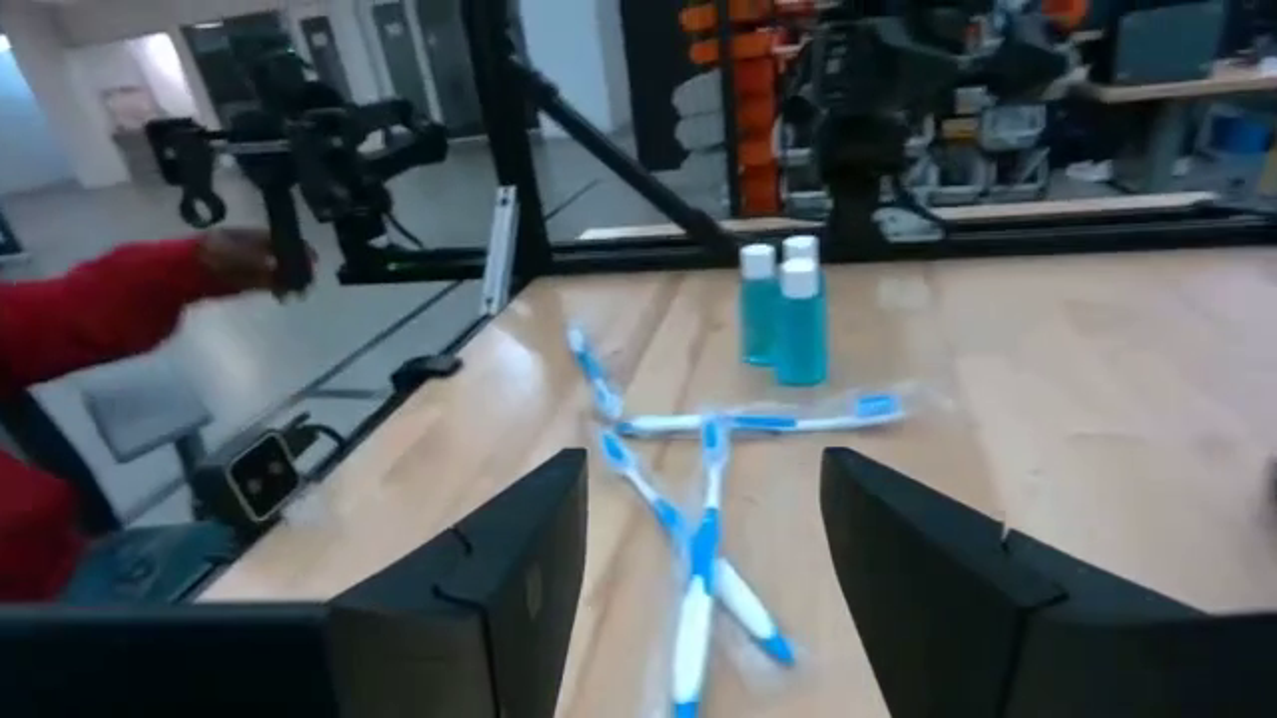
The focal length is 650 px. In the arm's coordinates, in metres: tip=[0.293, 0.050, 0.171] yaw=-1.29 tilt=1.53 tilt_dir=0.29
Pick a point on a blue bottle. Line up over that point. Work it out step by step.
Blue bottle: pixel (761, 290)
Spot straight below the gripper: below the picture
Gap right in the picture ≈ 0.064 m
Gap up in the picture ≈ 0.357 m
Picture right, in the arm's axes = (cos(yaw), sin(yaw)) = (cos(-1.29), sin(-1.29)) = (0.277, -0.961)
Picture up, in the arm's axes = (-sin(yaw), cos(yaw)) = (0.961, 0.277)
Move = gap right × picture right + gap up × picture up = 0.064 × (0.277, -0.961) + 0.357 × (0.961, 0.277) = (0.361, 0.037) m
Target = tip + move = (0.293, 0.050) + (0.361, 0.037) = (0.654, 0.087) m
Distance to move = √(0.361² + 0.037²) = 0.363 m
Already lined up (within 0.02 m)? 0.363 ≥ 0.02, so no
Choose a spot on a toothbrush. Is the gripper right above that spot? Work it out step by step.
Toothbrush: pixel (733, 591)
Spot straight below the gripper: below the picture
Gap right in the picture ≈ 0.010 m
Gap up in the picture ≈ 0.140 m
Picture right, in the arm's axes = (cos(yaw), sin(yaw)) = (cos(-1.29), sin(-1.29)) = (0.277, -0.961)
Picture up, in the arm's axes = (-sin(yaw), cos(yaw)) = (0.961, 0.277)
Move = gap right × picture right + gap up × picture up = 0.010 × (0.277, -0.961) + 0.140 × (0.961, 0.277) = (0.137, 0.029) m
Target = tip + move = (0.293, 0.050) + (0.137, 0.029) = (0.430, 0.079) m
Distance to move = √(0.137² + 0.029²) = 0.140 m
Lined up (within 0.02 m)? 0.140 ≥ 0.02, so no
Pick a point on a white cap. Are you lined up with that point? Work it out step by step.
White cap: pixel (801, 276)
Spot straight below the gripper: below the picture
Gap right in the picture ≈ 0.085 m
Gap up in the picture ≈ 0.324 m
Picture right, in the arm's axes = (cos(yaw), sin(yaw)) = (cos(-1.29), sin(-1.29)) = (0.277, -0.961)
Picture up, in the arm's axes = (-sin(yaw), cos(yaw)) = (0.961, 0.277)
Move = gap right × picture right + gap up × picture up = 0.085 × (0.277, -0.961) + 0.324 × (0.961, 0.277) = (0.335, 0.008) m
Target = tip + move = (0.293, 0.050) + (0.335, 0.008) = (0.628, 0.058) m
Distance to move = √(0.335² + 0.008²) = 0.335 m
Lined up (within 0.02 m)? 0.335 ≥ 0.02, so no
